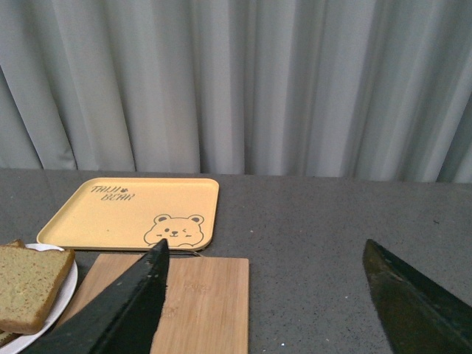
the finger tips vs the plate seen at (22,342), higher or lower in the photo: Higher.
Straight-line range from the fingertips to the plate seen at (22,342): 38.9 cm.
